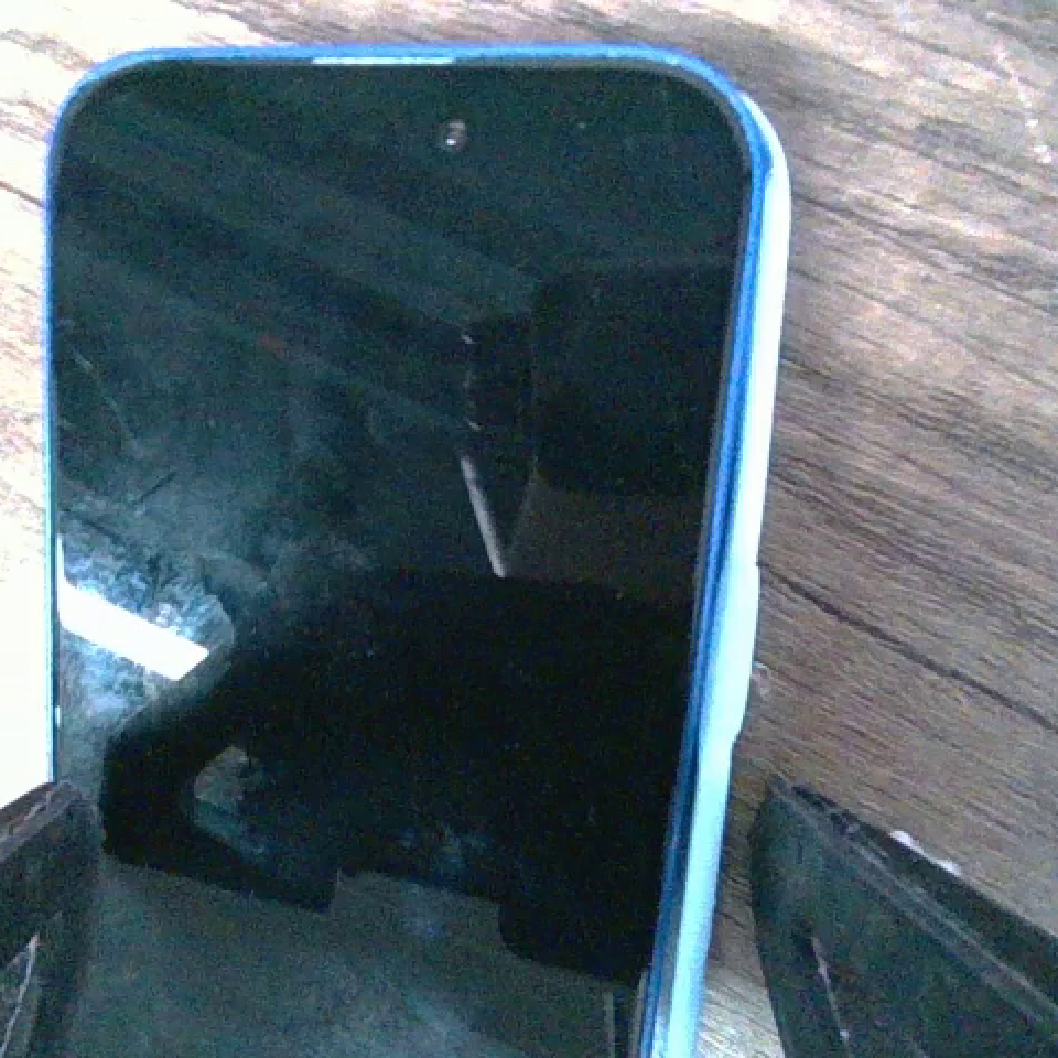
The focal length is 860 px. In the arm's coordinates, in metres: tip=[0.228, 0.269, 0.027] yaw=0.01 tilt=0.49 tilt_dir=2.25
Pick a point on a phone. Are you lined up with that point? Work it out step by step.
Phone: pixel (413, 320)
Spot straight below the gripper: (426, 839)
Error right in the picture: about 0.001 m
Error up in the picture: about 0.056 m
Picture right, in the arm's axes = (cos(yaw), sin(yaw)) = (cos(0.01), sin(0.01)) = (1.000, 0.010)
Picture up, in the arm's axes = (-sin(yaw), cos(yaw)) = (-0.010, 1.000)
Move = error right * picture right + error up * picture up = 0.001 * (1.000, 0.010) + 0.056 * (-0.010, 1.000) = (0.000, 0.056) m
Target = tip + move = (0.228, 0.269) + (0.000, 0.056) = (0.228, 0.325) m
Length of the move = sqrt(0.000^2 + 0.056^2) = 0.056 m
Lined up (within 0.02 m)? 0.056 >= 0.02, so no
